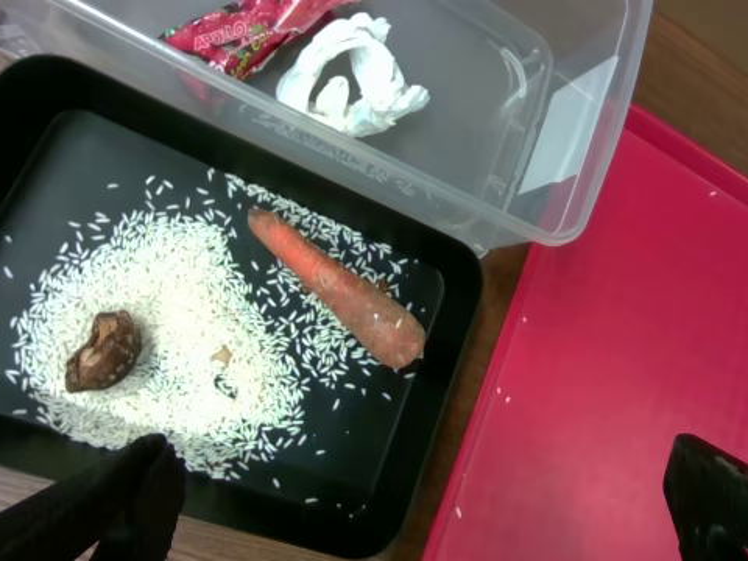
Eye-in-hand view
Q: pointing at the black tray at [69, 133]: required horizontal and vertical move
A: Left 0.198 m and up 0.024 m.
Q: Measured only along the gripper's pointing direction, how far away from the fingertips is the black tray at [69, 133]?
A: About 0.217 m.
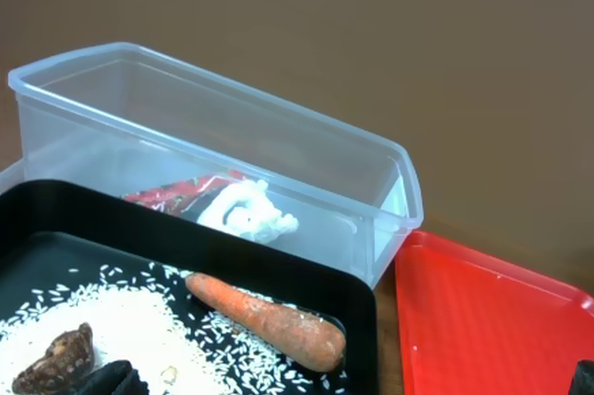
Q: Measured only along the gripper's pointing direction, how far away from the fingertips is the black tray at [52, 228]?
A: About 0.227 m.
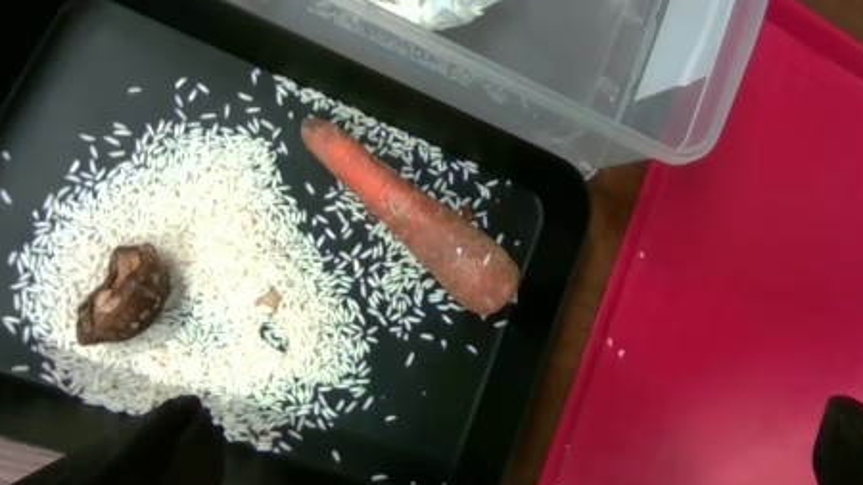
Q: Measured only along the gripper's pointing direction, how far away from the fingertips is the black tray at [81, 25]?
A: About 0.216 m.
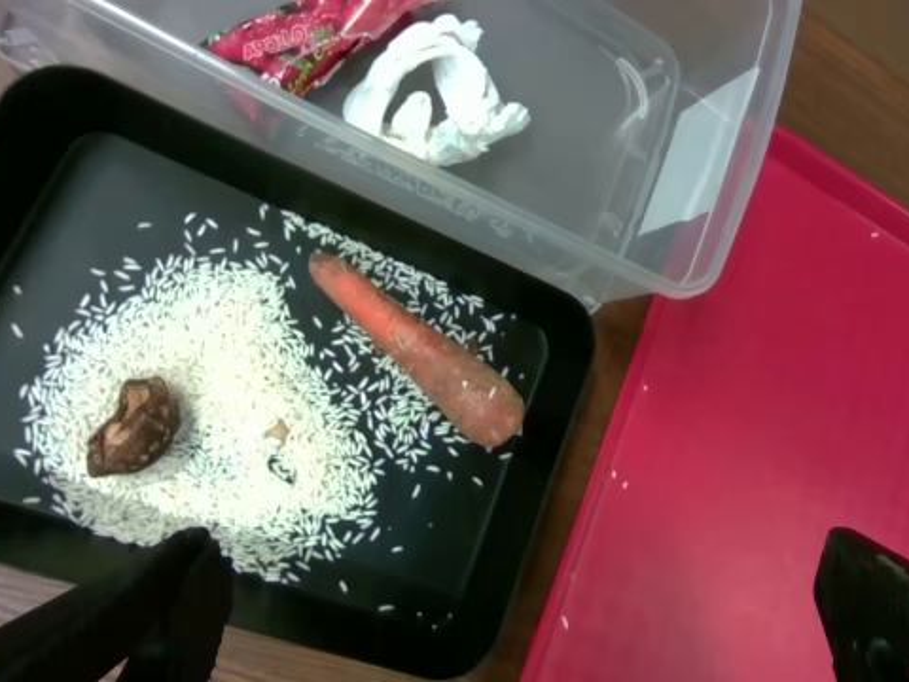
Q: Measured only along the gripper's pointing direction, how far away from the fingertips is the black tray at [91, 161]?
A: About 0.216 m.
